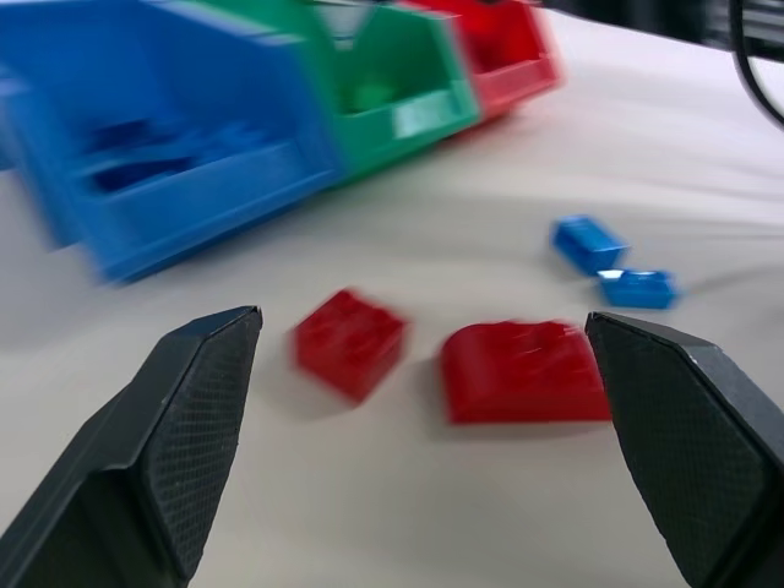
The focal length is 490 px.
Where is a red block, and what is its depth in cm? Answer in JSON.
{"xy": [507, 373], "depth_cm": 15.6}
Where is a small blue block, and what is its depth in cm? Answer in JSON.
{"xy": [583, 241], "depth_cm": 23.5}
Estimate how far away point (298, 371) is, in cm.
17.3
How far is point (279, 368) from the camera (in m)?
0.174
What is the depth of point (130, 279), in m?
0.204
